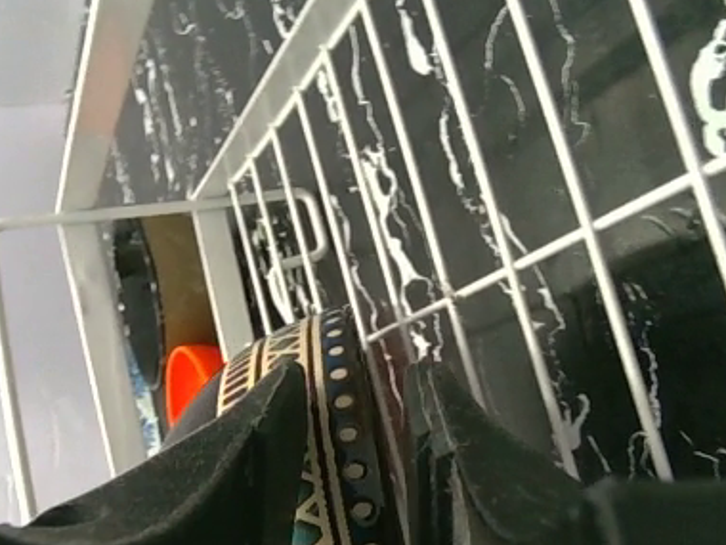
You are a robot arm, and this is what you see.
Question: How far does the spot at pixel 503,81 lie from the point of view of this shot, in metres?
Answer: 0.223 metres

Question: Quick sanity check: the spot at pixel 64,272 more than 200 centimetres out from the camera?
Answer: No

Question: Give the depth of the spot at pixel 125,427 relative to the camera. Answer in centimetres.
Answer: 29.4 centimetres

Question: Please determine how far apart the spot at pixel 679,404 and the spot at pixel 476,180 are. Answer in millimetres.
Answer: 96 millimetres

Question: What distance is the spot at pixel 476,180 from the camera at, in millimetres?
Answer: 241 millimetres

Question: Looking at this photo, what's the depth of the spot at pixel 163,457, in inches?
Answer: 3.7 inches

